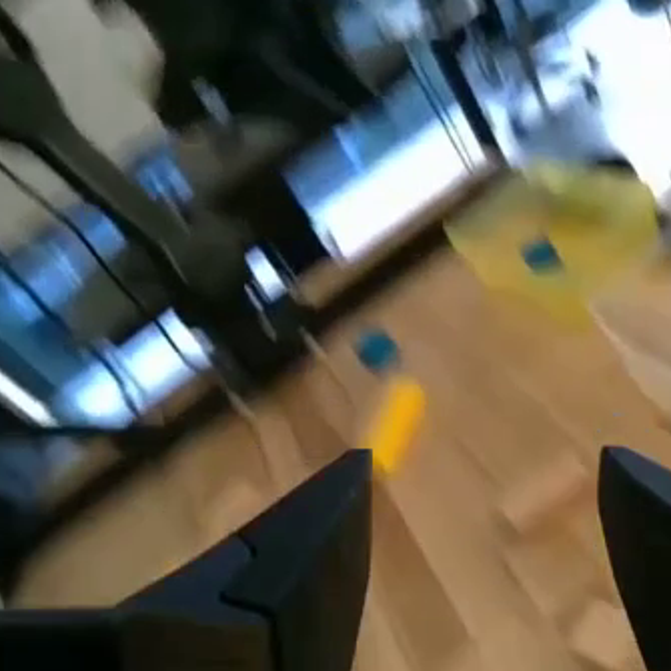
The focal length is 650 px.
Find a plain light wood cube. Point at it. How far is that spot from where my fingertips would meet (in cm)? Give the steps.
Where the fingertips would meet: at (493, 472), depth ≈ 10.9 cm
Plain light wood cube: at (555, 487), depth ≈ 42.6 cm
Ahead = object depth - fingertip depth = 42.6 - 10.9 = 31.7 cm
Right of the fingertips ≈ 7.2 cm
Down from the fingertips ≈ 6.4 cm
Straight-line distance = √(ahead² + right² + down²) = √(31.7² + 7.2² + 6.4²) = 33.1 cm
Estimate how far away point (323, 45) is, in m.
0.420
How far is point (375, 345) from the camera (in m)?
0.686
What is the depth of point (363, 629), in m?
0.437
